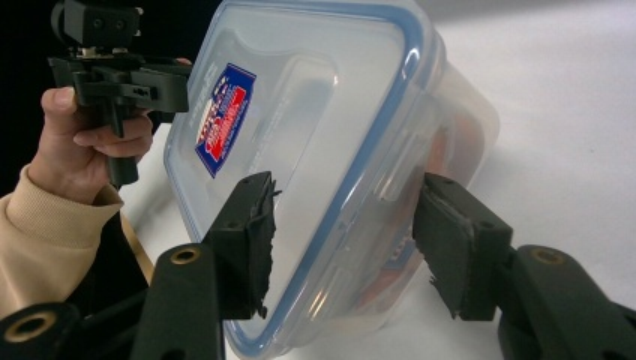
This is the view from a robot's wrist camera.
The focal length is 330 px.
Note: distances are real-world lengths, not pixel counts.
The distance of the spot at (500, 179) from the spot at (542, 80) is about 4.9cm.
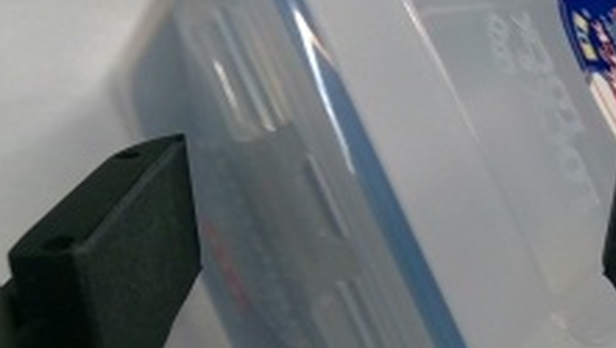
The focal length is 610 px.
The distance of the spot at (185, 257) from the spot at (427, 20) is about 5.7cm.
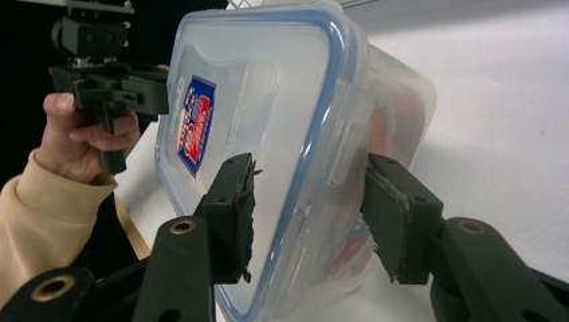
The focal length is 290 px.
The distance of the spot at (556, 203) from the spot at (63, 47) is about 35.5cm.
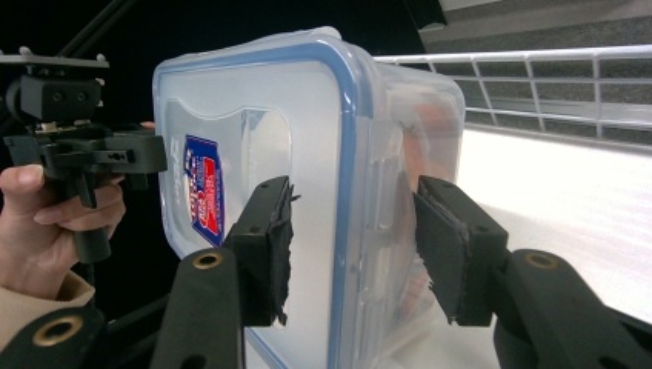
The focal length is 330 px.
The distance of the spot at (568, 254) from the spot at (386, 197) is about 28.6cm.
